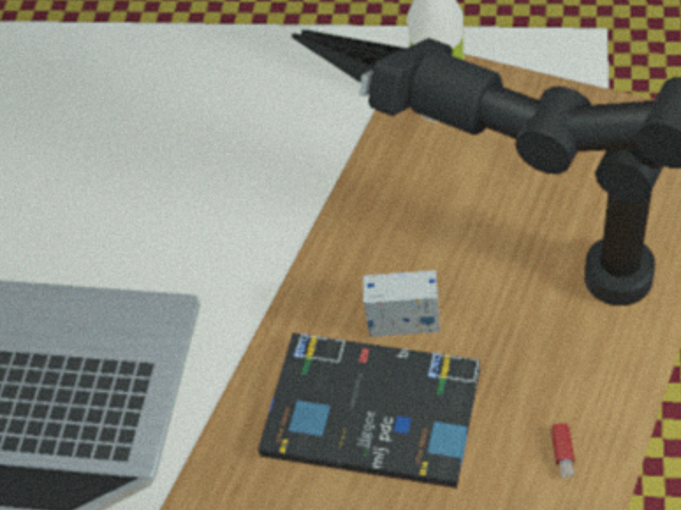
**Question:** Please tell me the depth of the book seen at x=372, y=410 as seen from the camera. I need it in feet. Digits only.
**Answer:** 4.0

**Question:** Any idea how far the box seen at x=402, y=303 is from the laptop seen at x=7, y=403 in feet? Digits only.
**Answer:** 1.4

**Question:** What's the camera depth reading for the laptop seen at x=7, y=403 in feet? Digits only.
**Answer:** 4.2

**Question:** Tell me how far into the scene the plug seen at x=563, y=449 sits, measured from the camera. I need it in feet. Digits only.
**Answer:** 3.9

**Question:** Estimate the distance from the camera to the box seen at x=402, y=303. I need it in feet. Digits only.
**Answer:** 4.1

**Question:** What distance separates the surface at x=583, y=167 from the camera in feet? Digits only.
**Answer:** 4.6

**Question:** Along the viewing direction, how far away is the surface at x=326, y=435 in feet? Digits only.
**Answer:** 4.0

